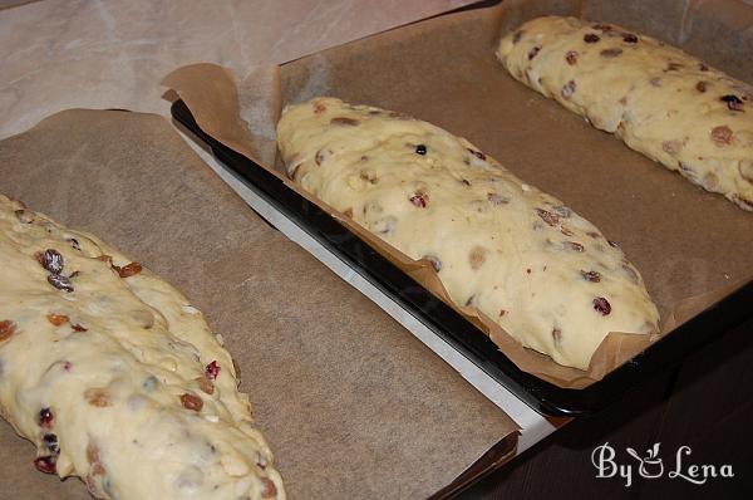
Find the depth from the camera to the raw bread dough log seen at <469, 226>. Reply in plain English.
The camera is separated from the raw bread dough log seen at <469, 226> by 81.2 cm.
